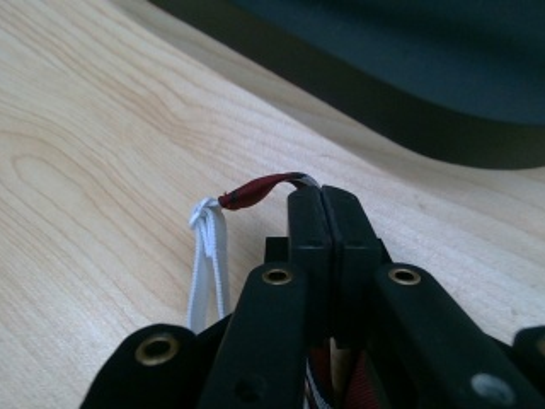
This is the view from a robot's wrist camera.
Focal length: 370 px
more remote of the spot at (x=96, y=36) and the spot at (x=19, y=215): The spot at (x=96, y=36)
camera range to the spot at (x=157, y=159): 15.6 cm
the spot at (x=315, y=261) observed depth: 8.0 cm
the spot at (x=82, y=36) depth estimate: 19.0 cm
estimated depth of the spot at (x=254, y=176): 14.9 cm
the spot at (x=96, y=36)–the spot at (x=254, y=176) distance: 11.7 cm
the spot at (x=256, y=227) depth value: 14.1 cm
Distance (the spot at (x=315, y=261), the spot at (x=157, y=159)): 10.0 cm
